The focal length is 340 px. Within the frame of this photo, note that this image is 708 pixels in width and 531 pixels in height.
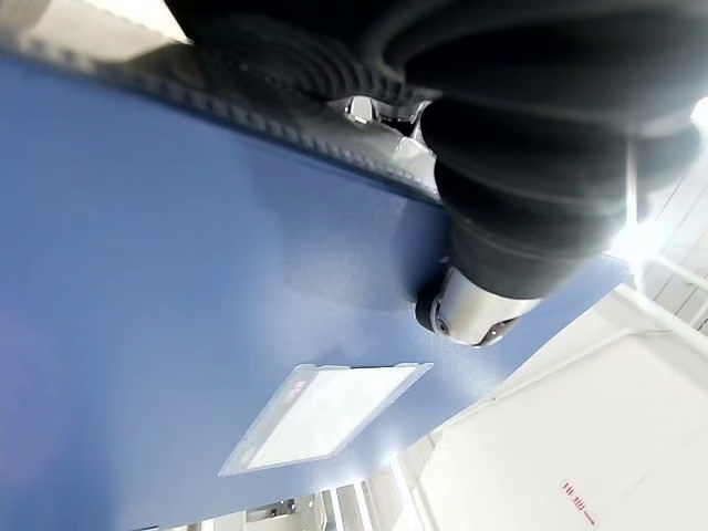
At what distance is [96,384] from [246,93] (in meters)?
0.09

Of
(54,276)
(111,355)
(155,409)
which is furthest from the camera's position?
(155,409)

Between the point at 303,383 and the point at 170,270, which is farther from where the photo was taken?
the point at 303,383

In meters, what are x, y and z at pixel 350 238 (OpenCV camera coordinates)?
(-0.003, -0.013, 0.096)

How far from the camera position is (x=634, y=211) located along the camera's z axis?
6.6 cm

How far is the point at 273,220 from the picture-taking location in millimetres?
84

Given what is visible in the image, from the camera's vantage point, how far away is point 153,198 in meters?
0.07

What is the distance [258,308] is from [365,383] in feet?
0.24

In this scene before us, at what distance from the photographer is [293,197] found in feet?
0.27

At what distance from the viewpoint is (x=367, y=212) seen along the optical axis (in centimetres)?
9.1

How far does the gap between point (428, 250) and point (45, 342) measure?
105 mm

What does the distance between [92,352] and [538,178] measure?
0.11 m

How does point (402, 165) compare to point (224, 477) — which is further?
point (224, 477)

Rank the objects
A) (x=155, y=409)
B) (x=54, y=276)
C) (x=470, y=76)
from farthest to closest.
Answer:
(x=155, y=409) → (x=54, y=276) → (x=470, y=76)

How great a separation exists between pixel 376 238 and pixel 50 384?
99mm

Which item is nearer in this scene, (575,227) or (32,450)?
(575,227)

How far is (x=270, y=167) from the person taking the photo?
0.07 meters

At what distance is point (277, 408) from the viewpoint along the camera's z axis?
143 mm

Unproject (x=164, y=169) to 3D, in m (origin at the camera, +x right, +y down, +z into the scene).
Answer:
(-0.039, -0.023, 0.069)

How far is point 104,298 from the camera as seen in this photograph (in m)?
0.09

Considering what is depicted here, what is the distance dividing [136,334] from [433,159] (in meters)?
0.10

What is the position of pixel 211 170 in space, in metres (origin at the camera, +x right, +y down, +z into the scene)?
(-0.031, -0.024, 0.072)

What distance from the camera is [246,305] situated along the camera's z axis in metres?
0.10
